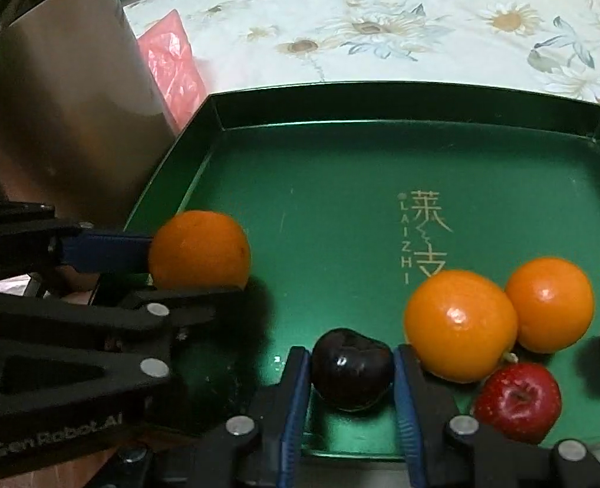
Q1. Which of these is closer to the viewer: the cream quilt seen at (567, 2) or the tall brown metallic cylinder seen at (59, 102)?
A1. tall brown metallic cylinder

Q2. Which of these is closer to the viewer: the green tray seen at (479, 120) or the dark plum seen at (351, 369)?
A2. dark plum

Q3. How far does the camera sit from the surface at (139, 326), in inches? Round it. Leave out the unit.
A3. 3

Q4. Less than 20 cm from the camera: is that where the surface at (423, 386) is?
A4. Yes.

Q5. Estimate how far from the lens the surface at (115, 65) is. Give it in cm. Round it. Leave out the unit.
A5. 16

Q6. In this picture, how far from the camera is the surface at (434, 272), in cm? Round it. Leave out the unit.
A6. 16

